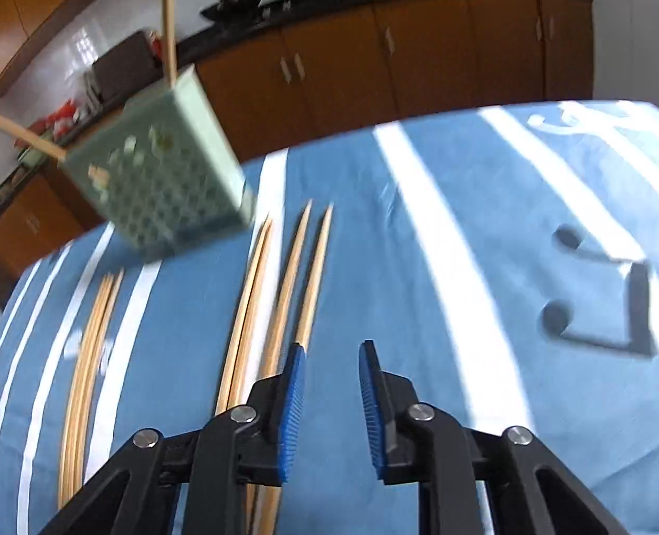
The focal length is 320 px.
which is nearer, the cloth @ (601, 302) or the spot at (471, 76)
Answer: The cloth @ (601, 302).
